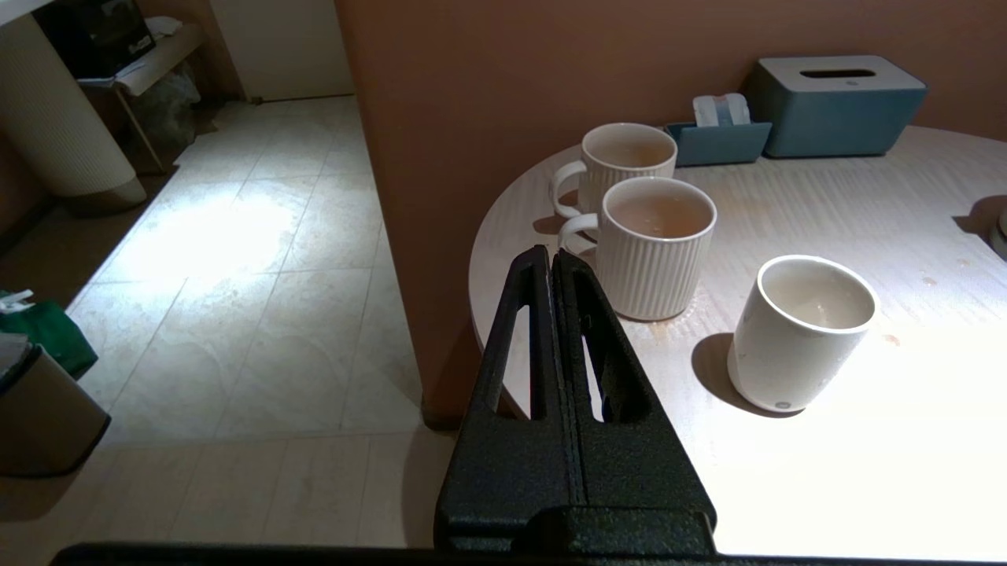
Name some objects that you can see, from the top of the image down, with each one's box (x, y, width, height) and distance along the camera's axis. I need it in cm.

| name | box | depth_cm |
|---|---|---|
| white door | [211, 0, 143, 101] | 243.4 |
| black appliance | [33, 0, 121, 79] | 171.7 |
| white ribbed column | [0, 14, 146, 200] | 157.5 |
| blue tissue box | [742, 56, 186, 101] | 61.5 |
| white cup | [549, 123, 128, 96] | 54.3 |
| blue tissue box | [665, 123, 107, 44] | 64.3 |
| white ribbed mug | [559, 177, 158, 144] | 42.3 |
| white cup | [728, 255, 150, 157] | 38.4 |
| green plastic bag | [0, 301, 98, 79] | 129.8 |
| beige trash can | [0, 346, 111, 131] | 111.8 |

